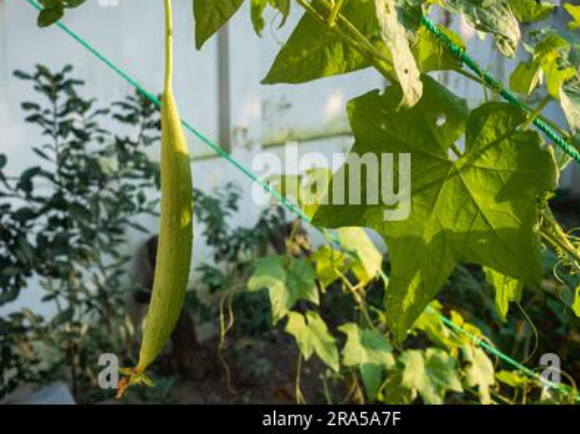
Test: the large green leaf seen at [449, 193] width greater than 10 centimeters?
Yes.
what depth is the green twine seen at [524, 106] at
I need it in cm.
105.6 centimeters.
